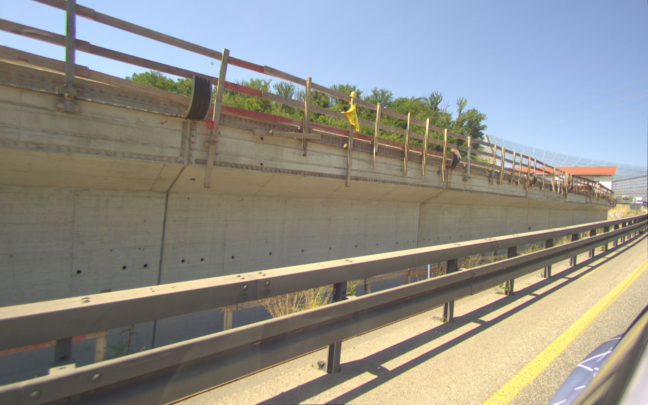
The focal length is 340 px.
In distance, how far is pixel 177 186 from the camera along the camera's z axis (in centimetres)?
723

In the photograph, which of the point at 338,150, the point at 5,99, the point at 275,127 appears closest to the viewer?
the point at 5,99

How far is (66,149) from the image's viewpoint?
528 centimetres

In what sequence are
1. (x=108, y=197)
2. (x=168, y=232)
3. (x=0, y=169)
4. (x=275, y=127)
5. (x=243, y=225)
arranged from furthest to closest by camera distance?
(x=243, y=225) → (x=275, y=127) → (x=168, y=232) → (x=108, y=197) → (x=0, y=169)

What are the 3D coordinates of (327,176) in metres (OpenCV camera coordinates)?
(0.20, -0.58, 8.92)

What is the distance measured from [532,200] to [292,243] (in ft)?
61.5

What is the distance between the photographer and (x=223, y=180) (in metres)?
7.53

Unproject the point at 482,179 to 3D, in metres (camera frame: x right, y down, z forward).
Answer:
(7.45, -0.83, 15.32)

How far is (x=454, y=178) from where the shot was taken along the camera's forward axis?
1355cm

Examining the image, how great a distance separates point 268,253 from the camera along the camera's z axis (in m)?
9.01

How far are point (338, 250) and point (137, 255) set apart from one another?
5823 millimetres

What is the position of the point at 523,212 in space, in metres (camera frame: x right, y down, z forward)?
(13.66, 0.91, 22.41)

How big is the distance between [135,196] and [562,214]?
1344 inches

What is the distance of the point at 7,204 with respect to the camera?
5.60 meters

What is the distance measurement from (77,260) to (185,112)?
334cm

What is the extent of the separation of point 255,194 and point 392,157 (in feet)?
15.1

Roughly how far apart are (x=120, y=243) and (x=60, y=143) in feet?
7.40

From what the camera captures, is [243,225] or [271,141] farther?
[243,225]

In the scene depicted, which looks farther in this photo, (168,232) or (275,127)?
(275,127)

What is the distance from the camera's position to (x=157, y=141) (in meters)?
6.13

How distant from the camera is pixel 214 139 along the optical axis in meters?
6.63

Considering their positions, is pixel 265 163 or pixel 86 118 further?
pixel 265 163

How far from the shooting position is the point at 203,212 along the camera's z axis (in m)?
7.78
